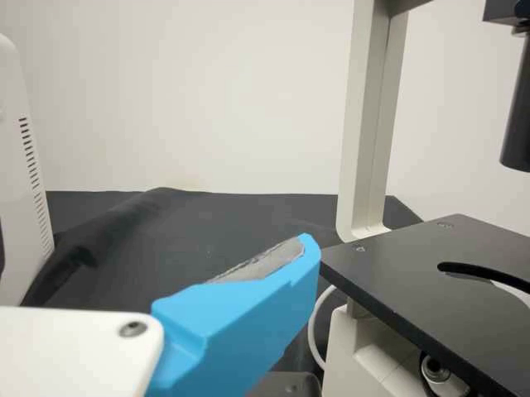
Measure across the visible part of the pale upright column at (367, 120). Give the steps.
Physical size ≈ 4.7 cm
Endpoints: (343, 118), (394, 123)
Apparent size = √((394 − 343)² + (123 − 118)²) = 51 px
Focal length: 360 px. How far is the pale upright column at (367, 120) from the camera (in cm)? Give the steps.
Depth = focal length × physical size ÷ apparent size = 360 × 4.7 ÷ 51 = 33.2 cm
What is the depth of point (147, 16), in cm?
83.9
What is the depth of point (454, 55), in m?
0.787
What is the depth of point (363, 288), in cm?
26.0
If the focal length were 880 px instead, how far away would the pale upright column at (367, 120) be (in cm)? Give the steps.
Depth = focal length × physical size ÷ apparent size = 880 × 4.7 ÷ 51 = 81.1 cm
